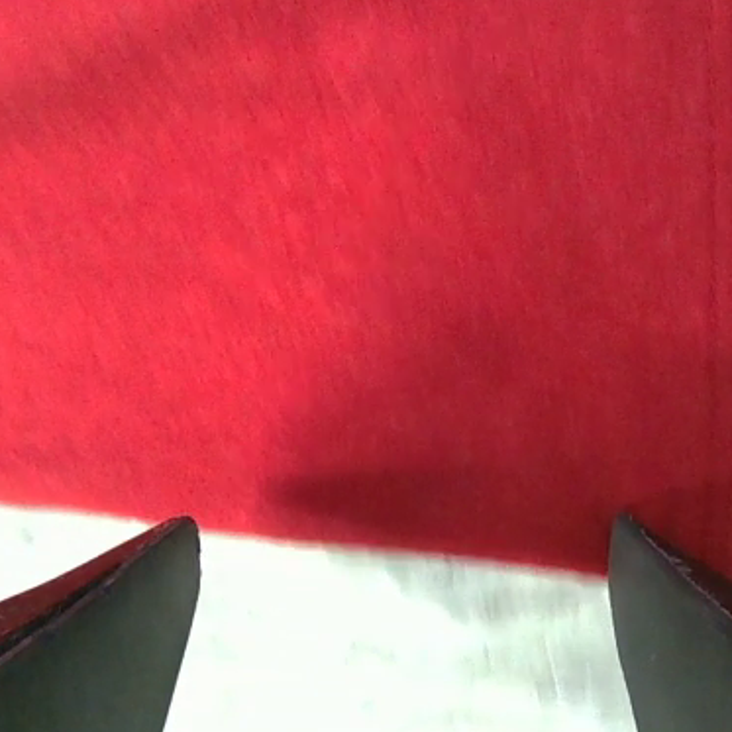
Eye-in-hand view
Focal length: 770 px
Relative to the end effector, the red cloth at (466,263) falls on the right.
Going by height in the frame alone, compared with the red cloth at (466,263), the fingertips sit lower.
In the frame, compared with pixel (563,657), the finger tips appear higher.
